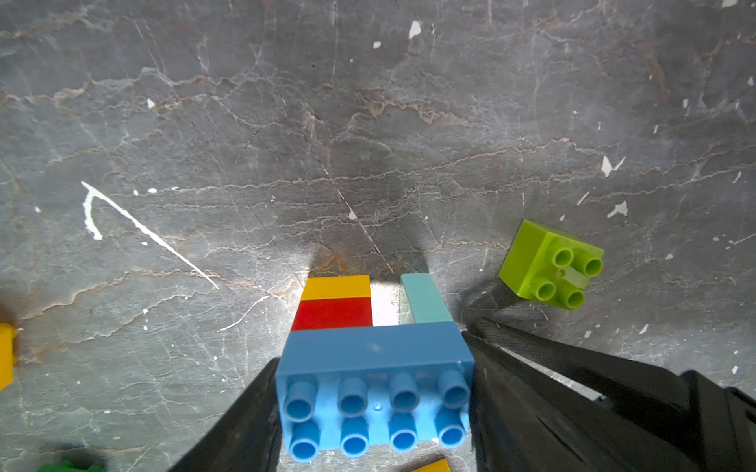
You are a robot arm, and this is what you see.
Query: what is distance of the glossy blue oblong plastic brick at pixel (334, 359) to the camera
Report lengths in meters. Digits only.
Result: 0.081
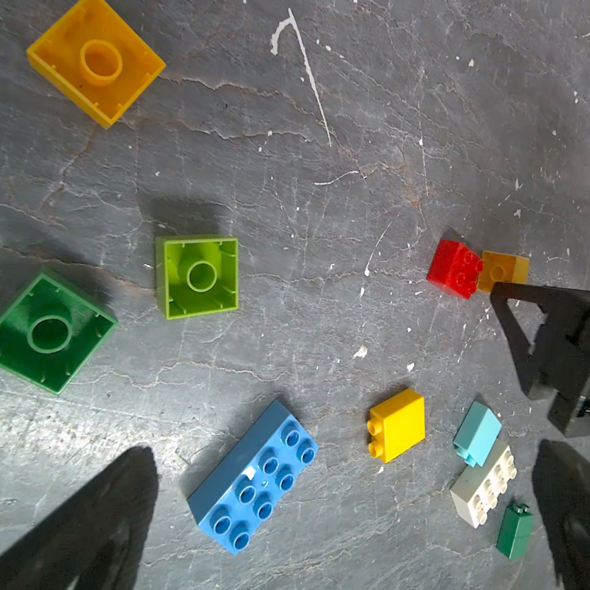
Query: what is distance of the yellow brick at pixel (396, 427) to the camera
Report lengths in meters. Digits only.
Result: 0.270
